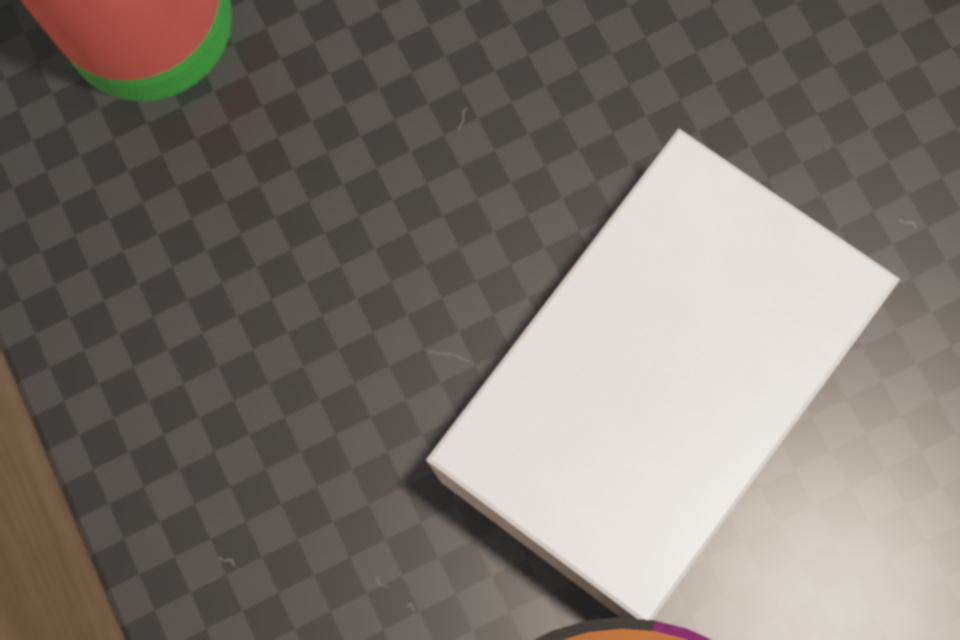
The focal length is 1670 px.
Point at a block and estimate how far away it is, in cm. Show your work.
Pixel: (660, 378)
Edge pixels: (551, 296), (770, 455)
Size in pixels = sqrt((770 - 551)**2 + (455 - 296)**2) = 271 px
Real size ~ 5.9 cm
Distance from the camera = focal length * real size / size in pixels = 1670 * 5.9 / 271 = 36.4 cm
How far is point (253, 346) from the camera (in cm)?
41.0
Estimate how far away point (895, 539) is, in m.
0.389
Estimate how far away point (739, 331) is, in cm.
36.3
